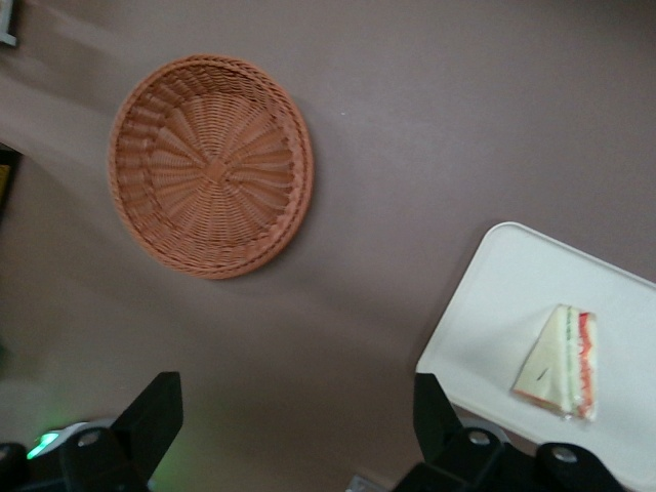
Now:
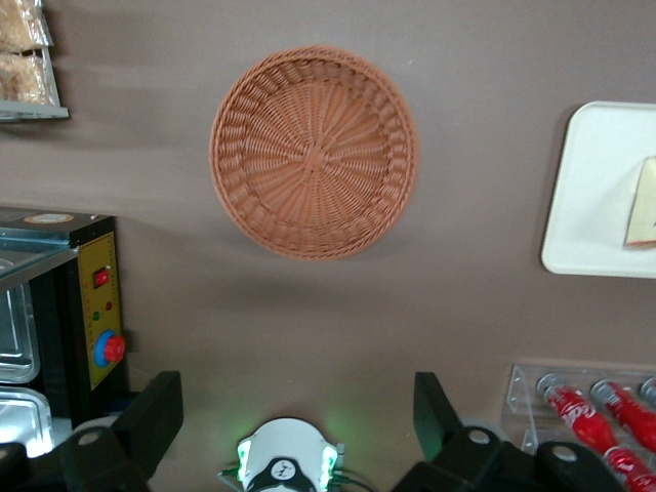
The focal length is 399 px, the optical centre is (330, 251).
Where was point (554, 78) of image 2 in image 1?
[483, 183]
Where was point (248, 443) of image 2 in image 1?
[54, 435]
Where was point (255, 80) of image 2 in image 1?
[179, 72]
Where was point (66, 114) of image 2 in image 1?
[12, 42]
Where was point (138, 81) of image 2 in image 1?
[89, 38]
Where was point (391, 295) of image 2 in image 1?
[250, 341]
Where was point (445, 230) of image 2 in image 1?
[326, 295]
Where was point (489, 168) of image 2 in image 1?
[390, 250]
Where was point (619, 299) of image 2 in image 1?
hidden
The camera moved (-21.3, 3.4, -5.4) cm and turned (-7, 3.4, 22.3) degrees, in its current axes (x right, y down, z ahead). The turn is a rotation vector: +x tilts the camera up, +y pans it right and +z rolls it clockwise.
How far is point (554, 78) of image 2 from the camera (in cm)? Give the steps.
In image 1: (483, 183)
Lens distortion: small
With the camera's turn undone = (483, 183) rotated by (7, -3.4, -22.3) degrees = (415, 84)
Shift in x = 415 - 554 = -139 px
Pixels from centre = 415 - 330 = 85 px
Depth = (focal length × move right - pixels from centre × move ahead) / shift = (399 × (-21.3) - 85 × (-5.4)) / (-139) = (-8498.7 - (-459)) / (-139) = -8039.7 / (-139) = 57.8 cm
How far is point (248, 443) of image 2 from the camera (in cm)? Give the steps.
In image 1: (54, 435)
Lens distortion: small
With the camera's turn undone = (54, 435) rotated by (7, -3.4, -22.3) degrees = (117, 476)
Shift in x = 117 - 248 = -131 px
Pixels from centre = 117 - 330 = -213 px
Depth = (focal length × move right - pixels from centre × move ahead) / shift = (399 × (-21.3) - (-213) × (-5.4)) / (-131) = (-8498.7 - 1150.2) / (-131) = -9648.9 / (-131) = 73.7 cm
